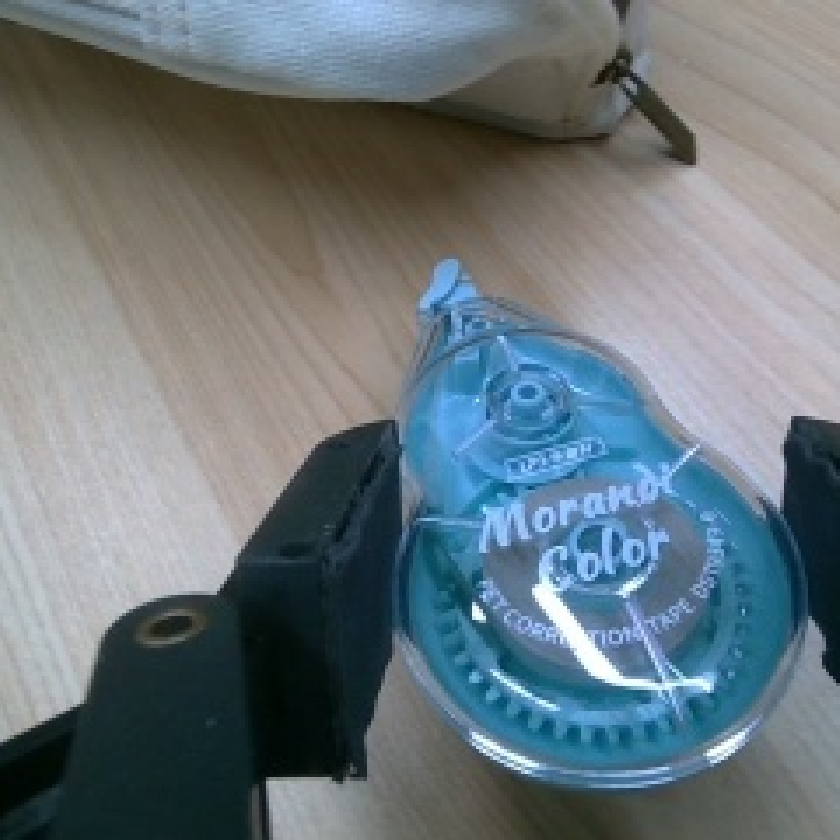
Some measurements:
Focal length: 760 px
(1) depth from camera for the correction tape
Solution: 8.1cm.
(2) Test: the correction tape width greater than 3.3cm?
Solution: Yes.
